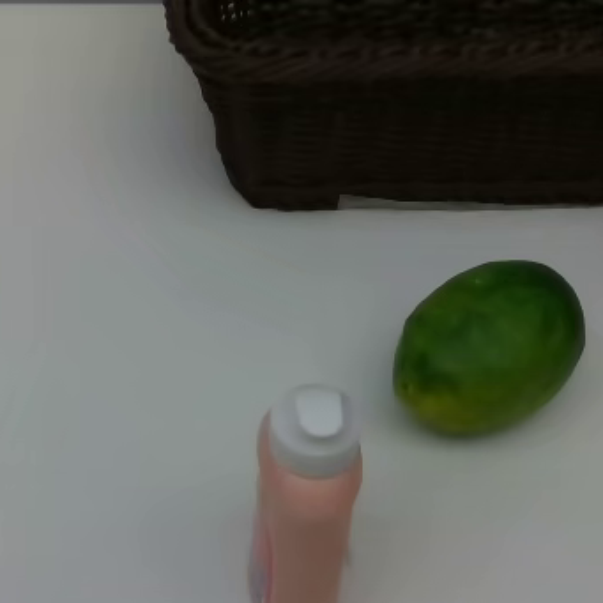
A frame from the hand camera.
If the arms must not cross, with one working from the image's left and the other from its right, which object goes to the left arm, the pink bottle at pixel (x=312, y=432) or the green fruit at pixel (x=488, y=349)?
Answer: the pink bottle
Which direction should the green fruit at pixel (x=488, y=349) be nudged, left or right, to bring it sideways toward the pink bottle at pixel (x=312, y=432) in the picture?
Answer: left
